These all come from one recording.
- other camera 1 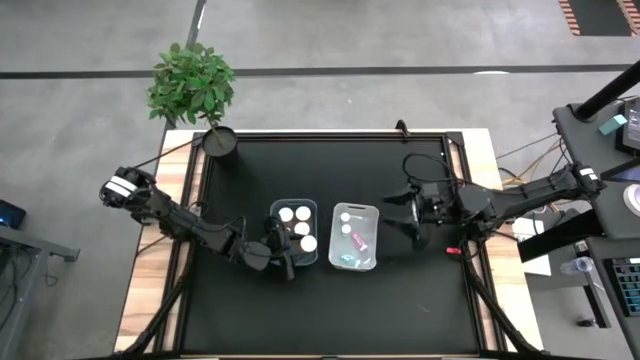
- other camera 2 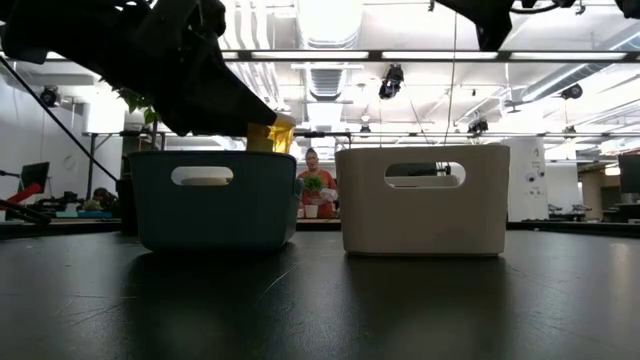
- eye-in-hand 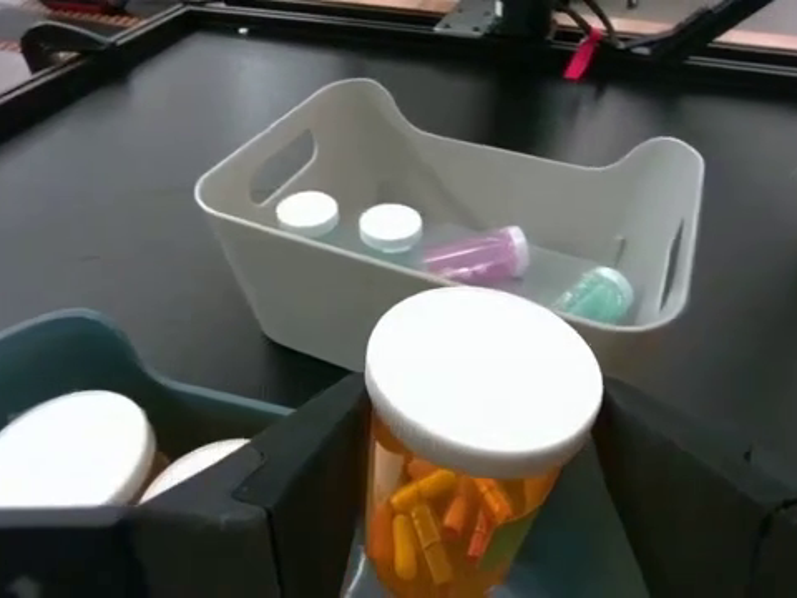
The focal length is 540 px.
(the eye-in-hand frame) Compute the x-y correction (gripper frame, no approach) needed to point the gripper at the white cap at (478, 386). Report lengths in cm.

left by 0.3 centimeters, up by 1.1 centimeters

